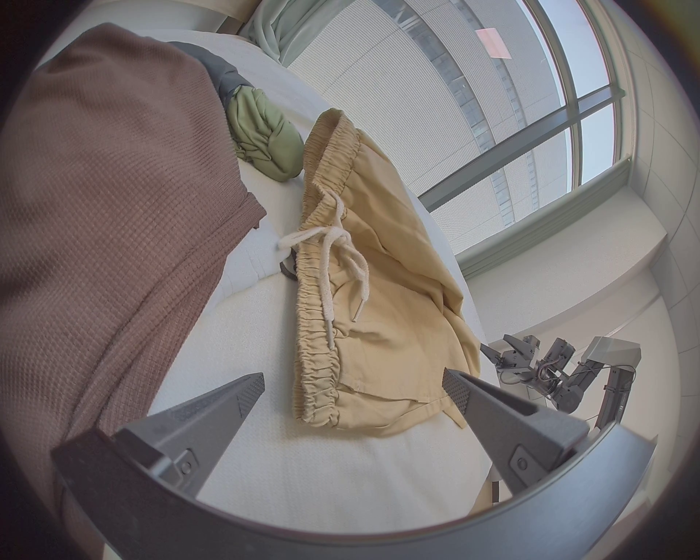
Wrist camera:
How far is the surface at (439, 387) from me, looking through this camera, in centimetres? Answer in a sentence.

Its depth is about 21.7 centimetres.

I want to know how far the surface at (251, 310) is from the camera. Answer in centimetres. Tell me briefly.

Maybe 10.8 centimetres.

How far away from the viewer does the surface at (395, 308) sit, in centimetres? Tell me briefly.

Somewhere near 21.8 centimetres.

The surface at (334, 443) — depth, in centimetres? Answer in a sentence.

That's 10.2 centimetres.

